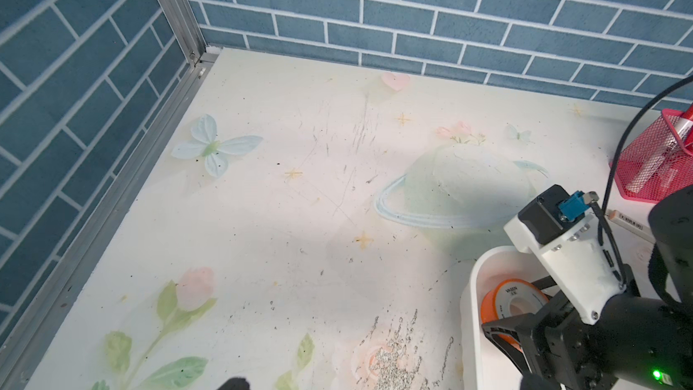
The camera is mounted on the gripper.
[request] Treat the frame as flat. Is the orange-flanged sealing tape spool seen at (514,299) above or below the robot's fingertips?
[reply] Above
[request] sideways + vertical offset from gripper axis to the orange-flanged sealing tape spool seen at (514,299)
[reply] 137 millimetres to the right; 113 millimetres down
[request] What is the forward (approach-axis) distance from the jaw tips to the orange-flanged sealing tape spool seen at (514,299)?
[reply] About 162 millimetres
